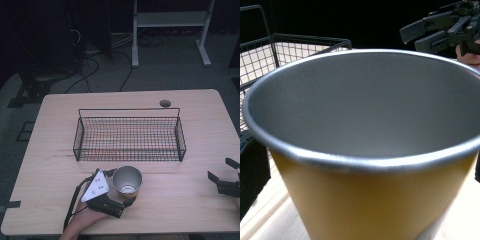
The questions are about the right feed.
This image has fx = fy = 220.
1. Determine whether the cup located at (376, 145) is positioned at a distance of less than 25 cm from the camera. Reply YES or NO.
YES
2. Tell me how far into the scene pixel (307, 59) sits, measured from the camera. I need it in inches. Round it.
4 in
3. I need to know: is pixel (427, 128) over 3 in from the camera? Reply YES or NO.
YES
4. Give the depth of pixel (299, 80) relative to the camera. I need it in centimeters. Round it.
10 cm
